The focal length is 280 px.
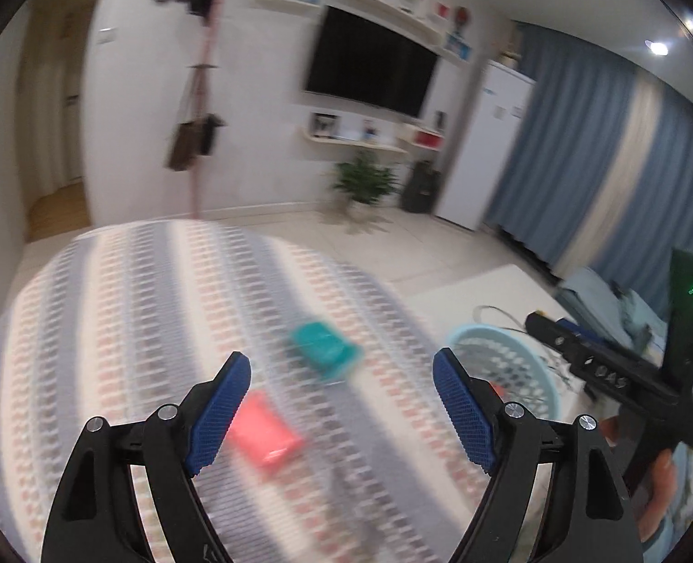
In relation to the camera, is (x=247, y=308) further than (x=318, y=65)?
No

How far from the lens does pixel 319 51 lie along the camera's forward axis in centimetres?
125.8

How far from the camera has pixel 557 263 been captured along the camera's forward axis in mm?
2132

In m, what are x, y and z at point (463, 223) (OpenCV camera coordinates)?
(1.150, -0.572, 2.576)

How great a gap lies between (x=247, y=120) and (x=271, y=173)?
41.0 centimetres

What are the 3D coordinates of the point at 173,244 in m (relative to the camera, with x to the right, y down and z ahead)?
(-0.215, -0.046, 0.302)

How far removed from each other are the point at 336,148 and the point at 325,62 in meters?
0.66

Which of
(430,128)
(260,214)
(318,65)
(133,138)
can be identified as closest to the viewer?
(133,138)

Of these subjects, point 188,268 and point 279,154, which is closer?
point 188,268

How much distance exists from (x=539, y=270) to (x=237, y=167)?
9.254 feet

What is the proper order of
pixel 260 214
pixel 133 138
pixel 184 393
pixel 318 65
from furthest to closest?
pixel 260 214 → pixel 318 65 → pixel 133 138 → pixel 184 393

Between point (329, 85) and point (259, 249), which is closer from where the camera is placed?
point (259, 249)

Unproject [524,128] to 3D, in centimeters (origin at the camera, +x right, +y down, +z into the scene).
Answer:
(173.2, -147.8, 202.8)

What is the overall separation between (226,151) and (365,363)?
5.450 feet

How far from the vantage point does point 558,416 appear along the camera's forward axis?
336 mm

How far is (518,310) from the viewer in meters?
1.03

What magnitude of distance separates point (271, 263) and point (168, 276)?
0.12 metres

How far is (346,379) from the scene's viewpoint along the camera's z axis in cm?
24.0

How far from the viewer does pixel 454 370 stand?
91mm

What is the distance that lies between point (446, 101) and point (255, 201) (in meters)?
1.90

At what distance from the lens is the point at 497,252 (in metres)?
2.44

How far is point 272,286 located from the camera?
11.78 inches

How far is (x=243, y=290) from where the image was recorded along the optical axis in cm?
28.3
